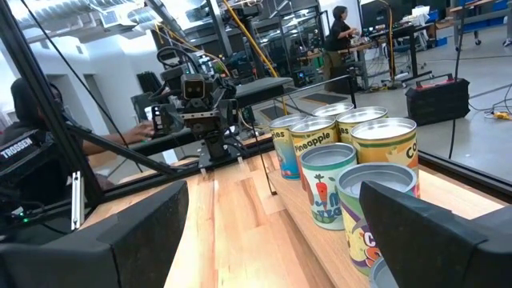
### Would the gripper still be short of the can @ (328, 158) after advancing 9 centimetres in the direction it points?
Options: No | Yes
Yes

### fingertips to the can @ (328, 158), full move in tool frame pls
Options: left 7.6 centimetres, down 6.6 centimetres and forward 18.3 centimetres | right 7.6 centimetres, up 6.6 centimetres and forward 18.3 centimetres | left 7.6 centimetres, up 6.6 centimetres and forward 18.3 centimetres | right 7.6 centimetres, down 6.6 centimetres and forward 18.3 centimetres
right 7.6 centimetres, down 6.6 centimetres and forward 18.3 centimetres

